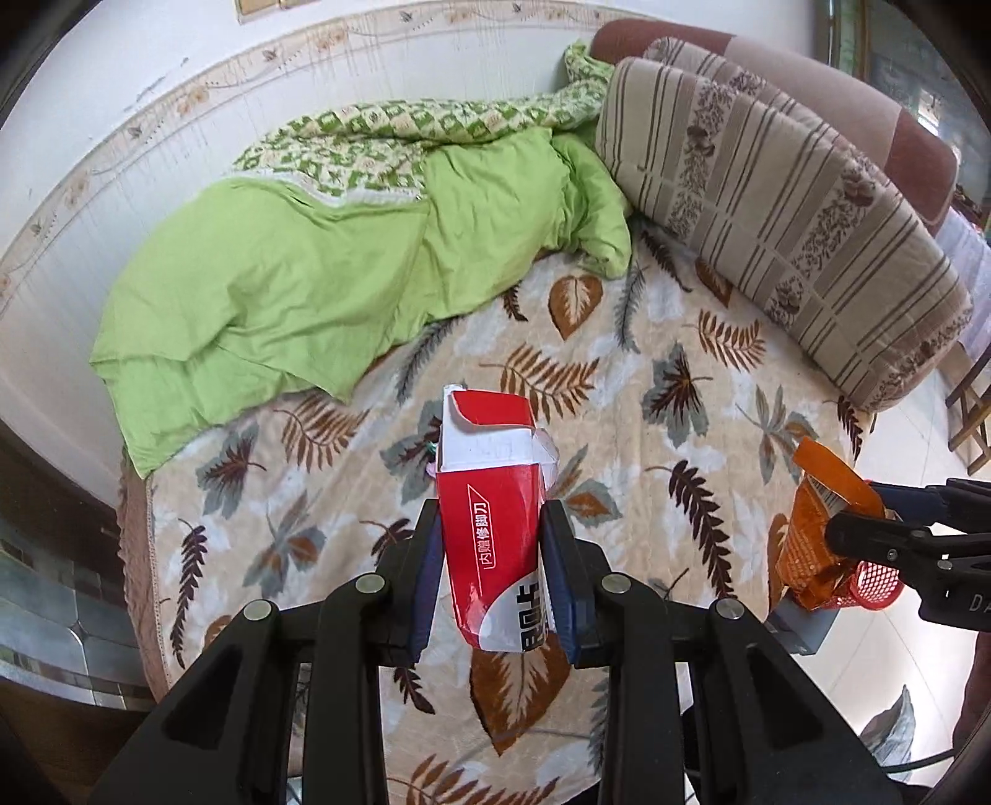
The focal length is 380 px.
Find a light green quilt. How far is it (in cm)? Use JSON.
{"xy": [266, 289], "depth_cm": 45.4}
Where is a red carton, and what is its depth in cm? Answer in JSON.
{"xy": [497, 470], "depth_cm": 11.0}
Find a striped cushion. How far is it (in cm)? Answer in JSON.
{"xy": [759, 188], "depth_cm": 42.6}
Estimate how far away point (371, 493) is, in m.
0.467
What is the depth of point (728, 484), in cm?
42.3
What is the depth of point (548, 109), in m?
0.605
